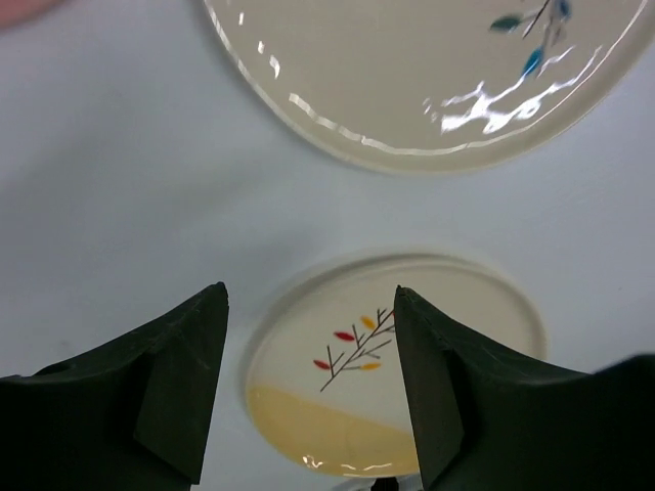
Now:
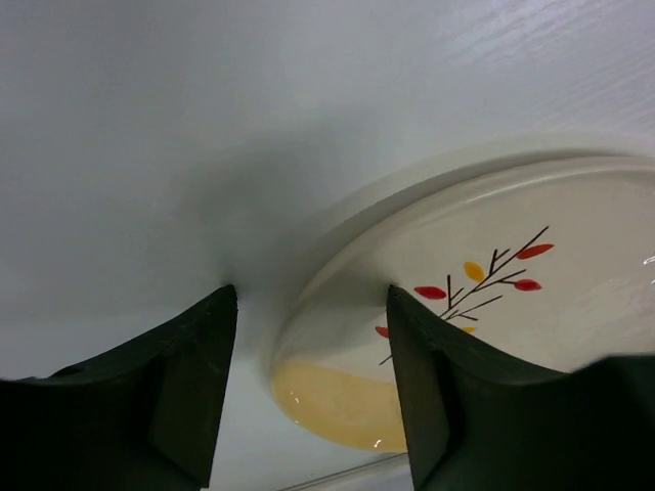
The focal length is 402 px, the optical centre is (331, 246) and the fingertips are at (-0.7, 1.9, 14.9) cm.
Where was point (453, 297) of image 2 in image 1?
[359, 340]
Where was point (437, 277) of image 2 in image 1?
[347, 325]
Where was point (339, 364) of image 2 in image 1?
[291, 388]
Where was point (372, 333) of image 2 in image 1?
[312, 365]
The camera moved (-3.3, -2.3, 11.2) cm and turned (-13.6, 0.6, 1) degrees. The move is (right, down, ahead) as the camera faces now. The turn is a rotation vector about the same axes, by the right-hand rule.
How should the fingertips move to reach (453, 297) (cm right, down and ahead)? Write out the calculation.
Same point in image 1: (359, 340)
Lens distortion: small
Without the rotation = (359, 340) rotated by (13.6, -0.6, -1) degrees = (355, 242)
Shift in x = 355 - 453 = -98 px
Pixels from centre = 355 - 331 = 24 px
Depth = (focal length * move right - pixels from centre * move ahead) / shift = (402 * (-3.3) - 24 * 11.2) / (-98) = (-1326.6 - 268.8) / (-98) = -1595.4 / (-98) = 16.3 cm
Right of the camera = (x - centre x) * depth / focal length = (453 - 331) * 16.3 / 402 = 4.9 cm
Down from the camera = (y - centre y) * depth / focal length = (297 - 246) * 16.3 / 402 = 2.1 cm
Offset = (right, down, depth) - fingertips = (4.9, 2.1, 16.3) - (-0.7, 1.9, 14.9) = (5.6, 0.2, 1.4) cm
If I closed now, would that point be between the fingertips? no
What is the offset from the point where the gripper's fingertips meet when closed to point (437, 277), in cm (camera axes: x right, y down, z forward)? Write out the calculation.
Same point in image 1: (347, 325)
Lens distortion: small
Without the rotation = (347, 325) rotated by (13.6, -0.6, -1) degrees = (343, 228)
Shift in x = 343 - 437 = -94 px
Pixels from centre = 343 - 331 = 12 px
Depth = (focal length * move right - pixels from centre * move ahead) / shift = (402 * (-3.3) - 12 * 11.2) / (-94) = (-1326.6 - 134.4) / (-94) = -1461 / (-94) = 15.5 cm
Right of the camera = (x - centre x) * depth / focal length = (437 - 331) * 15.5 / 402 = 4.1 cm
Down from the camera = (y - centre y) * depth / focal length = (277 - 246) * 15.5 / 402 = 1.2 cm
Offset = (right, down, depth) - fingertips = (4.1, 1.2, 15.5) - (-0.7, 1.9, 14.9) = (4.8, -0.7, 0.6) cm
If I closed now, would that point be between the fingertips? maybe
